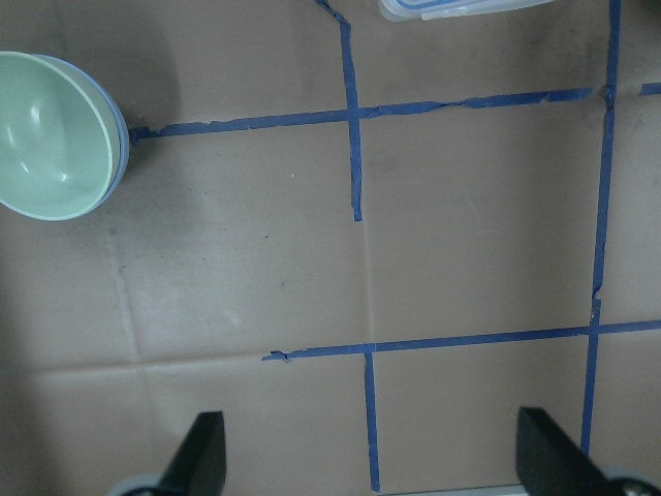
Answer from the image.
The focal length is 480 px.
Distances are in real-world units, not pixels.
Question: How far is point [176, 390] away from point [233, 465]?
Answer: 0.113 m.

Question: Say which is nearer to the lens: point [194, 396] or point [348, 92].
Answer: Point [348, 92].

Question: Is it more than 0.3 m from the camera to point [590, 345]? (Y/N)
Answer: Y.

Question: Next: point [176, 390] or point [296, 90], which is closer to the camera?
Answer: Point [296, 90].

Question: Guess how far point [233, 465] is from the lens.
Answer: 0.543 m.

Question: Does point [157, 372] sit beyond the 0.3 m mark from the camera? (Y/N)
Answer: Y.

